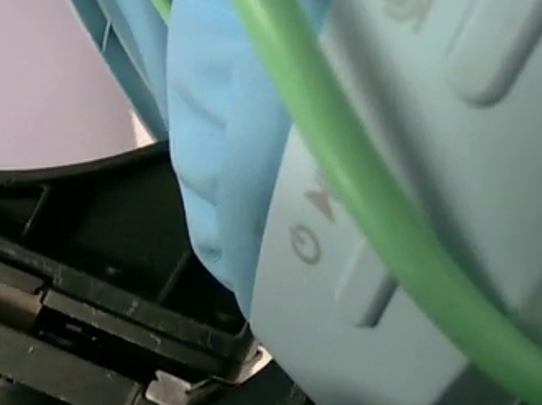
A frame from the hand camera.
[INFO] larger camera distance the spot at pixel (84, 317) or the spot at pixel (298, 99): spot at pixel (84, 317)
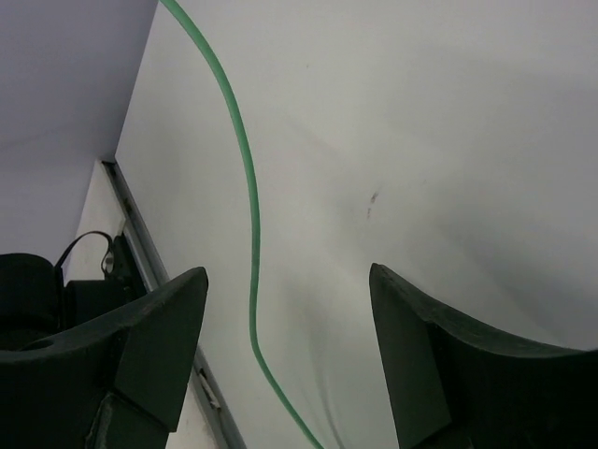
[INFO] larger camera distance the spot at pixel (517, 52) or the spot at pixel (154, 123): spot at pixel (154, 123)
